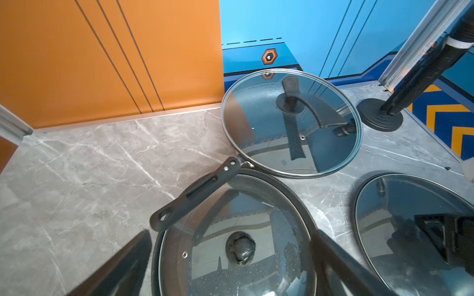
Measured from the camera, the black knob near (240, 247) is 24.0 cm away.
The real width of the black knob near (240, 247) is roughly 4.3 cm.
